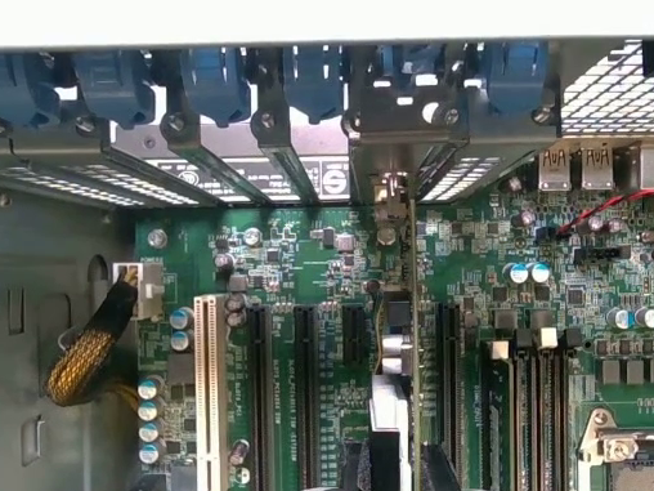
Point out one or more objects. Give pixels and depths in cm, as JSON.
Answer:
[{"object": "motherboard", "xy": [317, 276], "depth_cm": 22.3}, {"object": "gpu", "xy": [389, 431], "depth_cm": 13.4}]

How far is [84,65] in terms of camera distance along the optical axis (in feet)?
0.33

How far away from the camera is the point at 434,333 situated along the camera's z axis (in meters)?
0.22

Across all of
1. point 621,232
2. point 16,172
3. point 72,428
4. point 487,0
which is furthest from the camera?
point 621,232

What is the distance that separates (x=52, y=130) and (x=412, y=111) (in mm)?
80

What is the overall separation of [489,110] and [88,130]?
8.9cm

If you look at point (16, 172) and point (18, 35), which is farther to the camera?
point (16, 172)

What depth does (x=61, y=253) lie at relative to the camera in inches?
7.29

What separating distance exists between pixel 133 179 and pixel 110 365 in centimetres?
9.3

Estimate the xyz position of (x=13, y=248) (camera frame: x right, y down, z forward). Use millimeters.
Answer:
(-96, 1, 159)

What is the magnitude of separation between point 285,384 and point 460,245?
98 millimetres

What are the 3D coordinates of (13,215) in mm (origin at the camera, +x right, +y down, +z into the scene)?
(-96, -9, 160)

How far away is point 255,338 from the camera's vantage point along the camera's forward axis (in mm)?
217

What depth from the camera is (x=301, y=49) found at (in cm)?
9.9

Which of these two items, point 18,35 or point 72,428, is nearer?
point 18,35

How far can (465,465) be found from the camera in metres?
0.22

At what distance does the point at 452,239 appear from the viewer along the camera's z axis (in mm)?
220

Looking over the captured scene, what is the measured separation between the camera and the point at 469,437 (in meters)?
0.22
